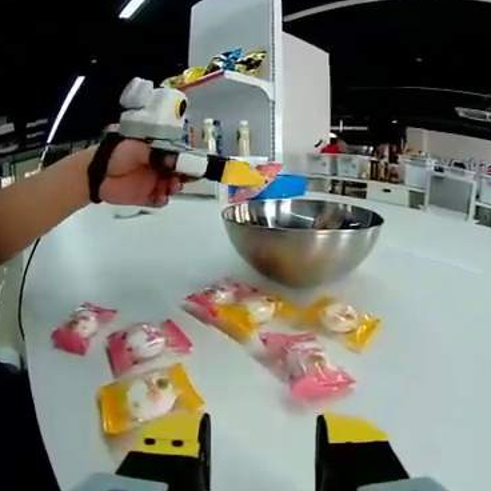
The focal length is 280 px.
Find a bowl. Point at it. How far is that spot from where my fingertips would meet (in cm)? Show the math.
Where the fingertips would meet: pixel (285, 394), depth ≈ 12.8 cm
Bowl: pixel (300, 242), depth ≈ 26.3 cm
Ahead = object depth - fingertip depth = 26.3 - 12.8 = 13.5 cm
Right of the fingertips ≈ 2.6 cm
Down from the fingertips ≈ -9.1 cm
Straight-line distance = √(ahead² + right² + down²) = √(13.5² + 2.6² + (-9.1)²) = 16.5 cm
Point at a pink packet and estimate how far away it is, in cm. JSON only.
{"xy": [132, 346], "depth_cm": 21.4}
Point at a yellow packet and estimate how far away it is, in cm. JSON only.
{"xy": [132, 402], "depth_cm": 15.7}
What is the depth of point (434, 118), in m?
4.559
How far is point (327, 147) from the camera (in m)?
2.645
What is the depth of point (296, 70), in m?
2.519
